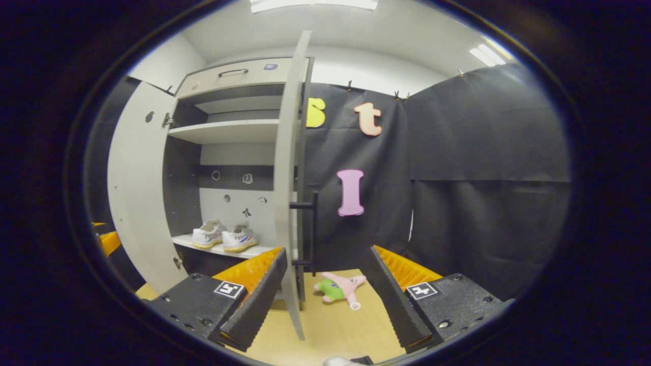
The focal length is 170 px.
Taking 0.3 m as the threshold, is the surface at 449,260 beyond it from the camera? Yes
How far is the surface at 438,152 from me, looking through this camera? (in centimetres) ~78.7 cm
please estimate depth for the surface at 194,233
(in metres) ~0.372 m
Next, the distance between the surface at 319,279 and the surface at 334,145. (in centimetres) ~92.4 cm
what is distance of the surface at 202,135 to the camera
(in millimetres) ~450 mm
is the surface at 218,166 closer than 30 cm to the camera No
